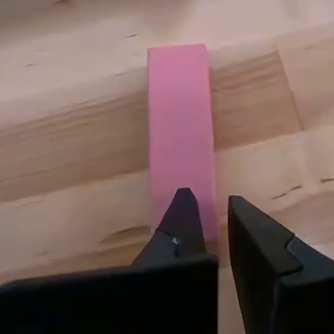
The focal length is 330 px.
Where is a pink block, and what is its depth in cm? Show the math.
Location: (179, 122)
Edges: (149, 145), (212, 142)
Size in pixels = sqrt((212 - 149)**2 + (145 - 142)**2) = 63 px
True size ~ 2.3 cm
Depth = focal length * true size / size in pixels = 330 * 2.3 / 63 = 12.0 cm
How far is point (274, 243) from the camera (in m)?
0.076
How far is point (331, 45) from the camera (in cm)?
13.9
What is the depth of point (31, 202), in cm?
13.2
